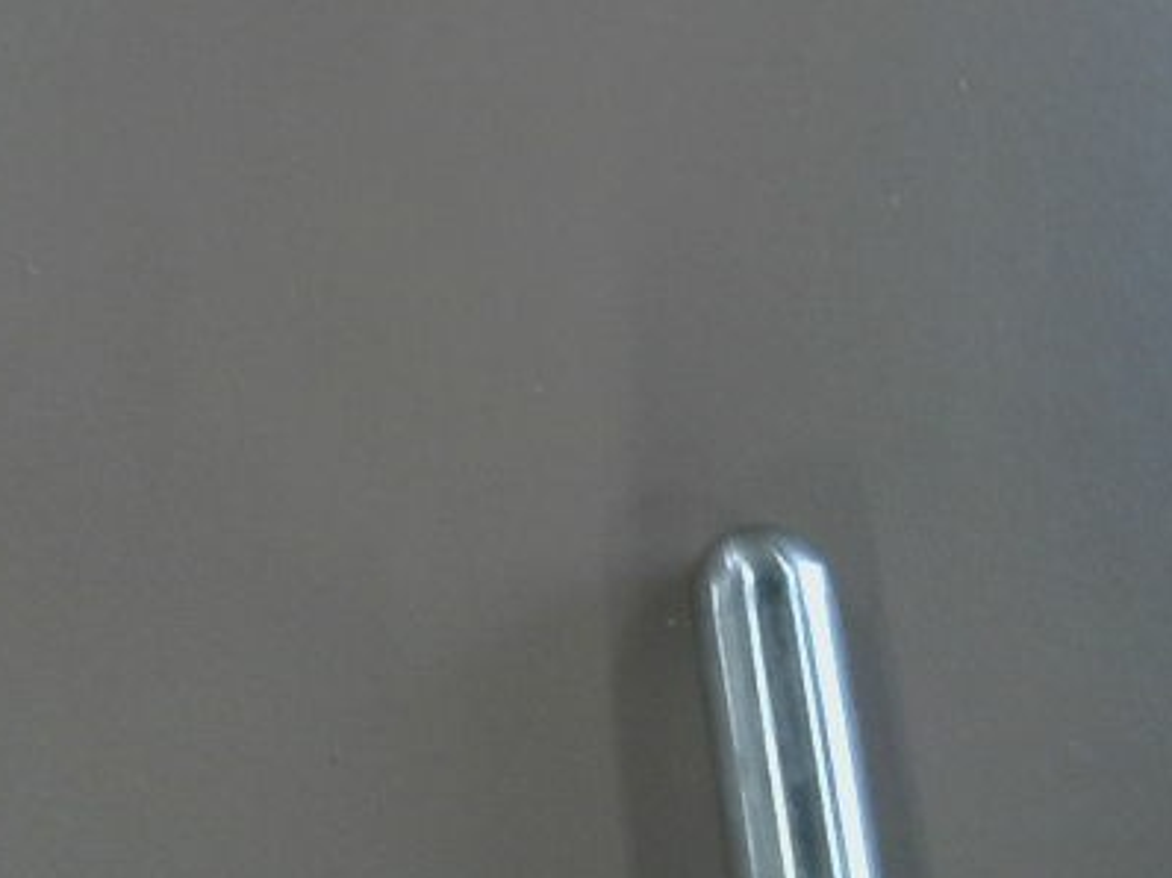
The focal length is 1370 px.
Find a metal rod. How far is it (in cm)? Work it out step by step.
Location: (805, 876)
Edges: (719, 771), (859, 748)
Apparent size = sqrt((859 - 719)**2 + (771 - 748)**2) = 142 px
Actual size ~ 2.4 cm
Distance = focal length * actual size / apparent size = 1370 * 2.4 / 142 = 23.2 cm
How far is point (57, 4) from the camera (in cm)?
25.2
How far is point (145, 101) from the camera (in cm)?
24.9
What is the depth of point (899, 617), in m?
0.24
